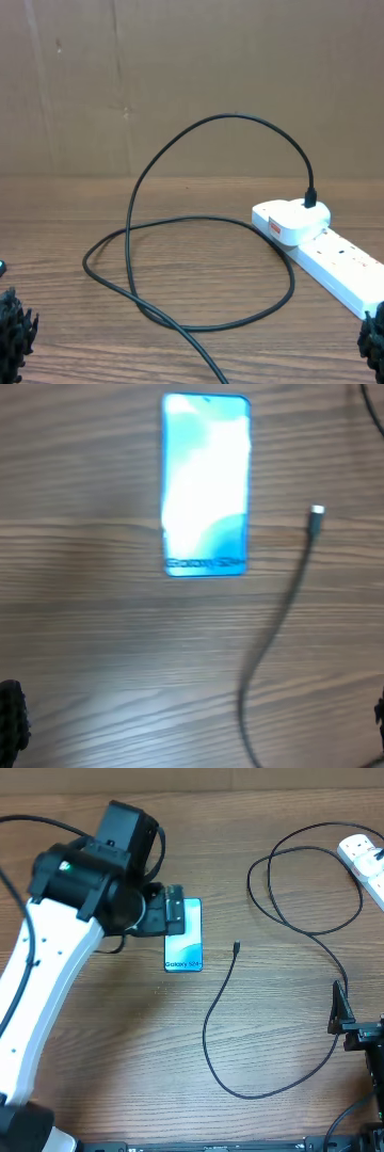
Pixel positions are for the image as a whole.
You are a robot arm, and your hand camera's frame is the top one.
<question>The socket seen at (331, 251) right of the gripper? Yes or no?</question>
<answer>Yes.</answer>
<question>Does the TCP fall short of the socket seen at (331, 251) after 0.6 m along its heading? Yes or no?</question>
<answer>No.</answer>
